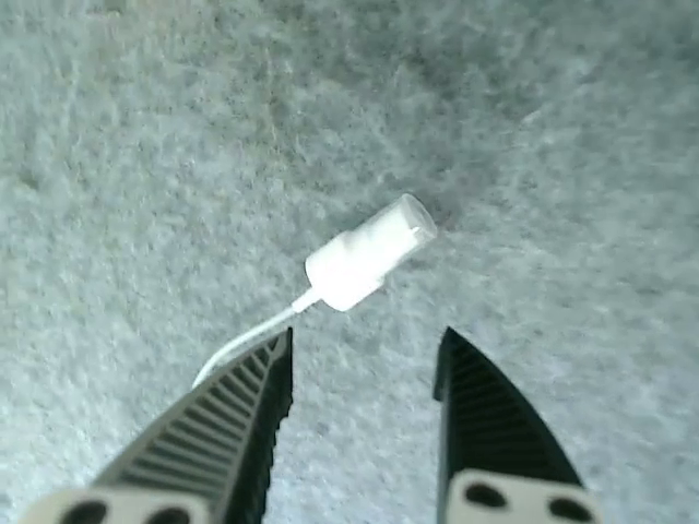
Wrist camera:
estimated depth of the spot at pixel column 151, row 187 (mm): 187
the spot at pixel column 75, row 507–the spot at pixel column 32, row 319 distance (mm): 197
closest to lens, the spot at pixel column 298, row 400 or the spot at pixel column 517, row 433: spot at pixel column 517, row 433
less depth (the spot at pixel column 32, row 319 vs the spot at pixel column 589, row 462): spot at pixel column 589, row 462
